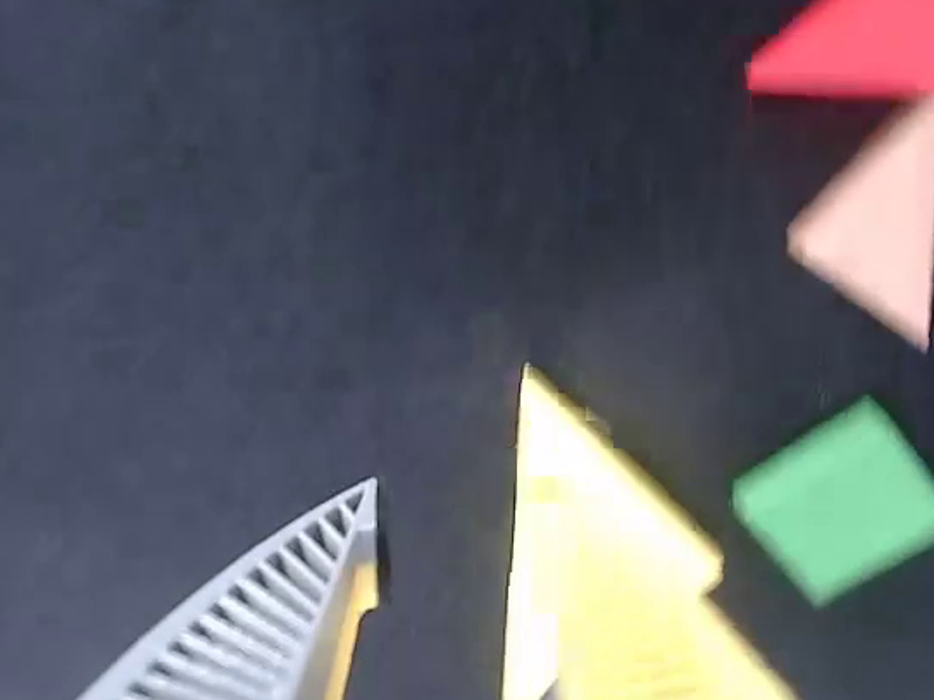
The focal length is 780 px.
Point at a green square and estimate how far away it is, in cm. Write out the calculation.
Position in the image: (840, 497)
Opposite edges: (771, 554), (919, 457)
Size in pixels = √((919 - 771)² + (554 - 457)²) = 177 px
Real size ≈ 3.9 cm
Distance from the camera = focal length · real size / size in pixels = 780 · 3.9 / 177 = 17.2 cm
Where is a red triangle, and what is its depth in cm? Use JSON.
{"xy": [879, 40], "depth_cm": 13.8}
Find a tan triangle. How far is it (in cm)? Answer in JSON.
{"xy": [883, 228], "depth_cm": 15.3}
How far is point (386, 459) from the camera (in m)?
0.17
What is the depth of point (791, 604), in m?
0.20
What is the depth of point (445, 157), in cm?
14.5
